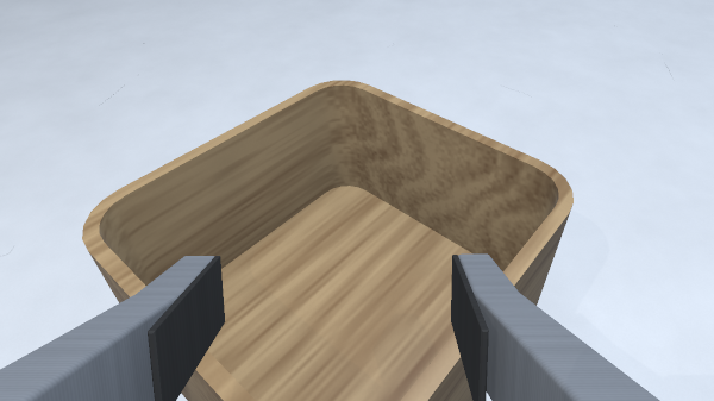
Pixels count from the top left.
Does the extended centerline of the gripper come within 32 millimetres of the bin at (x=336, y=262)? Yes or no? no
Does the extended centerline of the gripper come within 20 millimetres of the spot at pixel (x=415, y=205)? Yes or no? no
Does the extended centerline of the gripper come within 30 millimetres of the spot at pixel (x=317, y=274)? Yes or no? no
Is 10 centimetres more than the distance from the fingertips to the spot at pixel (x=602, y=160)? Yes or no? no
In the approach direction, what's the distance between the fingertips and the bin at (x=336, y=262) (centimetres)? Looks like 12 centimetres.
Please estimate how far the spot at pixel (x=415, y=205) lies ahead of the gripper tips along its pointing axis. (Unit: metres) Around 0.15 metres to go.
